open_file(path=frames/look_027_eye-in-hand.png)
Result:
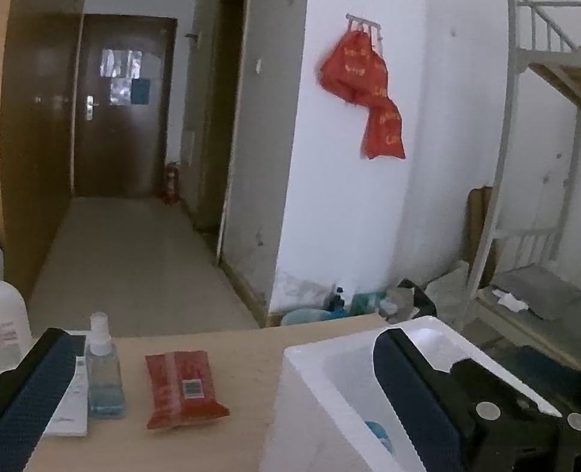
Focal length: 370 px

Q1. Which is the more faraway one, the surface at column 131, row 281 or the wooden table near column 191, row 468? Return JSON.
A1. {"estimate": "surface at column 131, row 281"}

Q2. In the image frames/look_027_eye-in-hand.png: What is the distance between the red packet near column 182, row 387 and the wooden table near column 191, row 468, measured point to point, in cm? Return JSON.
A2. {"estimate_cm": 9}

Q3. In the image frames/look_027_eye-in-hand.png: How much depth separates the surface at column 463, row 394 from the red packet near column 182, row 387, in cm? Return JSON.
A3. {"estimate_cm": 29}

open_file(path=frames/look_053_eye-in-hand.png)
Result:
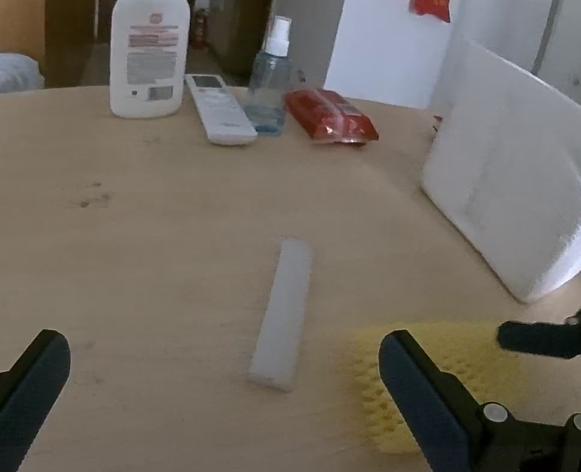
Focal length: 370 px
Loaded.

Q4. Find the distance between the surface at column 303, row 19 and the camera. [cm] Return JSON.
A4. {"estimate_cm": 173}

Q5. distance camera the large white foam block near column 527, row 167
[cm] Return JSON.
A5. {"estimate_cm": 26}

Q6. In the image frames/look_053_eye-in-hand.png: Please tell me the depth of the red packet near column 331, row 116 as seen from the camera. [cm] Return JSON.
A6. {"estimate_cm": 39}

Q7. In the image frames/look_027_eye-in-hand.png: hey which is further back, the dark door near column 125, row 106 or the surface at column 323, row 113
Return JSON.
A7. {"estimate": "dark door near column 125, row 106"}

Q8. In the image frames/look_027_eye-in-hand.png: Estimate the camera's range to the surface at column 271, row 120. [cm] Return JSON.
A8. {"estimate_cm": 179}

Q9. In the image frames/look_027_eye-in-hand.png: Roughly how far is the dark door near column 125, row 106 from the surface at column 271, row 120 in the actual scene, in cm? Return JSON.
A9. {"estimate_cm": 244}

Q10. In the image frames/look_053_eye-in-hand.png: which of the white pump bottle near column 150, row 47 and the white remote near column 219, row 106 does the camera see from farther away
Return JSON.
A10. {"estimate": "white remote"}

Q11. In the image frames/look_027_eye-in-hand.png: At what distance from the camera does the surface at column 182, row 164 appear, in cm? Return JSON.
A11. {"estimate_cm": 371}

